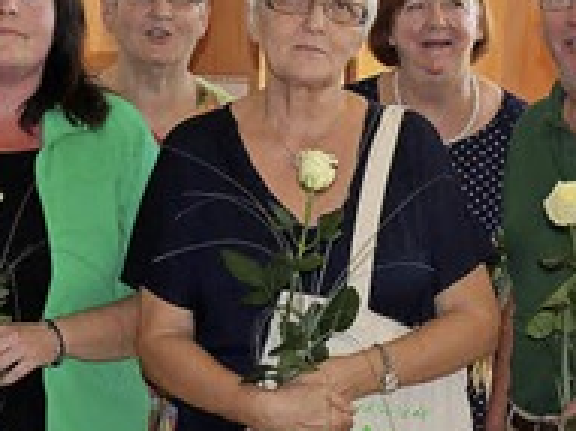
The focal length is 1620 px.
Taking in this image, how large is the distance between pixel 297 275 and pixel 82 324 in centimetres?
39

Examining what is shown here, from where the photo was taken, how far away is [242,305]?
7.64ft

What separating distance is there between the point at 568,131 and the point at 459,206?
0.48 metres

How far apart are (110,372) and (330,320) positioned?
0.50m

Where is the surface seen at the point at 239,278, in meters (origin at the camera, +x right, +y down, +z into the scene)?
(-0.07, 0.09, 2.26)

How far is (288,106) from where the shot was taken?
2.42 m

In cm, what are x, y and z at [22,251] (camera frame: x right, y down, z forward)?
(-40, 6, 249)

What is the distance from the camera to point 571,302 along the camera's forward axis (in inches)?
99.9

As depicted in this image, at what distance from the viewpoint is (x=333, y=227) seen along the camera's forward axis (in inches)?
88.1

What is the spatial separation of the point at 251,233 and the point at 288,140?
165mm

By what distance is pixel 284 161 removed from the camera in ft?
7.82

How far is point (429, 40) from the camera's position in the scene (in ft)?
11.2

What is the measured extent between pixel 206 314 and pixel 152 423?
17.2 inches

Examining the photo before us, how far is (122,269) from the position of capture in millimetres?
2503

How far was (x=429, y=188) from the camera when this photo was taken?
7.80 feet

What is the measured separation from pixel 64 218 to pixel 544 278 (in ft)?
2.68

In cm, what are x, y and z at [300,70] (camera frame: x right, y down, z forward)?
(2, -21, 237)

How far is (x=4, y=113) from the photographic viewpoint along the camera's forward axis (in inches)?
102
